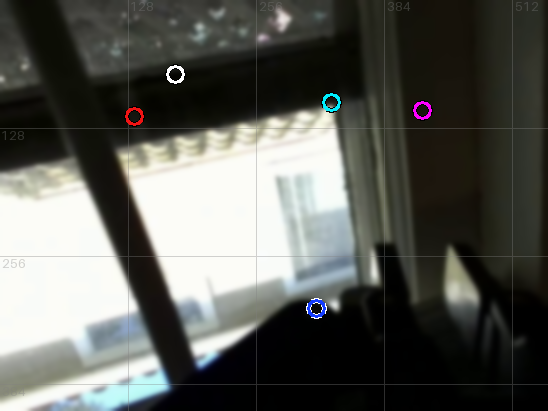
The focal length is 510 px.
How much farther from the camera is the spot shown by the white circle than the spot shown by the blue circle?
11.1 centimetres
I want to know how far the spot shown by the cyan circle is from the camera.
25.2 centimetres
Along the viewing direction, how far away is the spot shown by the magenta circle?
22.7 centimetres
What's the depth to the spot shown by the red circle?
23.0 centimetres
